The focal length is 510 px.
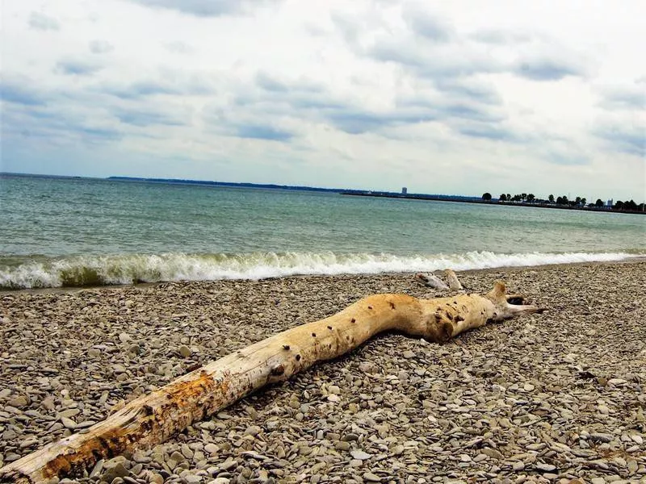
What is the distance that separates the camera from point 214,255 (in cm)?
1841

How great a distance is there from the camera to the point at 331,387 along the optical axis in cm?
668

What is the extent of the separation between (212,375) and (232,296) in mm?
6284

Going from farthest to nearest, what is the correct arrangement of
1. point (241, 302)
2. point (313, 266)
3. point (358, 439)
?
1. point (313, 266)
2. point (241, 302)
3. point (358, 439)

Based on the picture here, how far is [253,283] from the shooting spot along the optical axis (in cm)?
1480

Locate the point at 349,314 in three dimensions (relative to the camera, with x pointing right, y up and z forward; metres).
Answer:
(0.42, -1.17, 8.19)

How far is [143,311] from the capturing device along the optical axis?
32.5 ft

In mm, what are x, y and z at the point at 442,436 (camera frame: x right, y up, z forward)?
(1265, -2049, 5355)

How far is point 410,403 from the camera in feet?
20.4

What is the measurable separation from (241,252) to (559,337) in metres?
14.0

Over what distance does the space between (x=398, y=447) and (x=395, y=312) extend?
12.6 feet

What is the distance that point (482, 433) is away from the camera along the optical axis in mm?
5387

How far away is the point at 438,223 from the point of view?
57875 millimetres

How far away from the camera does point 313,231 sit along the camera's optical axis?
1393 inches

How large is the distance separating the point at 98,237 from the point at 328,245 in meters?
11.2

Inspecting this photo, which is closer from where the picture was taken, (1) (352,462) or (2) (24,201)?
(1) (352,462)

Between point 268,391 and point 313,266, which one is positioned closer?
point 268,391

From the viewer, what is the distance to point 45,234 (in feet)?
75.3

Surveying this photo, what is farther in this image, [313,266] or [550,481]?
[313,266]

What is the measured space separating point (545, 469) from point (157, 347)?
5.51m

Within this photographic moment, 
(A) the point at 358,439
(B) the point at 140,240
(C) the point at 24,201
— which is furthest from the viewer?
(C) the point at 24,201

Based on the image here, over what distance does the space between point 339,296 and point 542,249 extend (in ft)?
81.5

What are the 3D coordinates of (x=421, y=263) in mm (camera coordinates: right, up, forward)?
(4170, -909, 21578)
